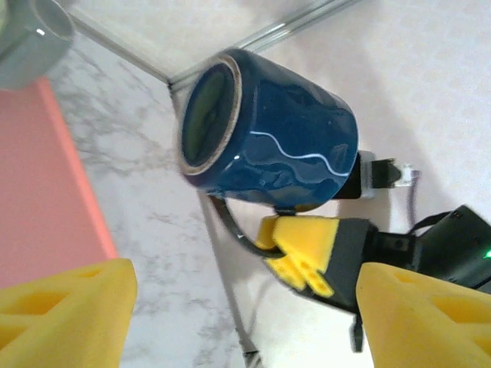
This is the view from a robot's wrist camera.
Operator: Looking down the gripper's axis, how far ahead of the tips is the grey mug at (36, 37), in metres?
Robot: 0.270
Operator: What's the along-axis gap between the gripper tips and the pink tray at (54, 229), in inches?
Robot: 8.1
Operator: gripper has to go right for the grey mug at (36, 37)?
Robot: No.
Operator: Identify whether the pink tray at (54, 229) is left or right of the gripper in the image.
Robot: left
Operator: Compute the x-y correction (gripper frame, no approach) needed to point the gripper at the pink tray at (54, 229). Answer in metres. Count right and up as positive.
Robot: -0.230, -0.149
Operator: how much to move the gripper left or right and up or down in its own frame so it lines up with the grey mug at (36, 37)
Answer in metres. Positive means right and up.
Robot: -0.222, 0.051
